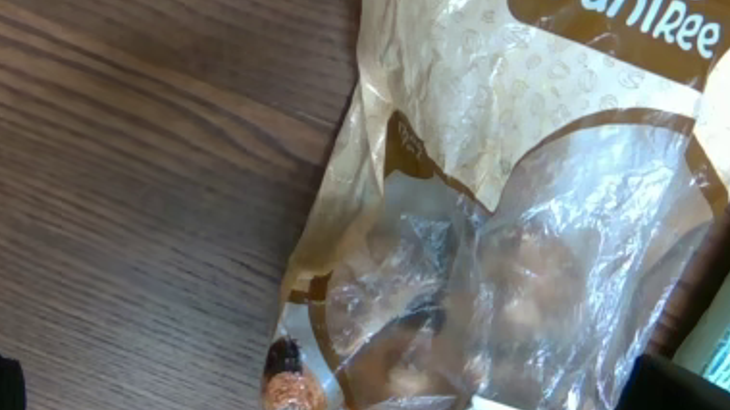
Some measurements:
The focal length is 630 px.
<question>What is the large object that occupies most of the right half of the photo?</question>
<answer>It is a snack bag with a transparent window.</answer>
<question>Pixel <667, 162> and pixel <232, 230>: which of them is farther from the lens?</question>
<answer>pixel <232, 230></answer>
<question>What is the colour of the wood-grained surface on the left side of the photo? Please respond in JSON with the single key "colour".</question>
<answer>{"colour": "brown"}</answer>
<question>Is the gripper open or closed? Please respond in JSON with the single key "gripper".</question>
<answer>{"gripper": "open"}</answer>
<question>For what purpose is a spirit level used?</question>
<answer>A spirit level is used to check whether a surface is perfectly horizontal or vertical.</answer>
